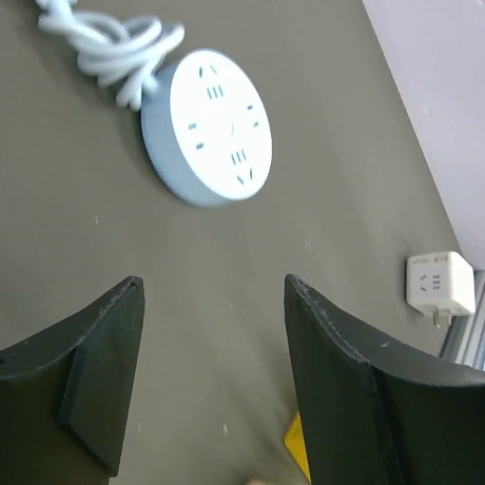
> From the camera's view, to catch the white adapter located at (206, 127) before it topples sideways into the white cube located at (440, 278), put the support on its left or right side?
right
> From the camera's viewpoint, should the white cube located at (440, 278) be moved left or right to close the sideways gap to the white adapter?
left
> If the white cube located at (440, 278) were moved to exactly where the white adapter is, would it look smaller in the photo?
no
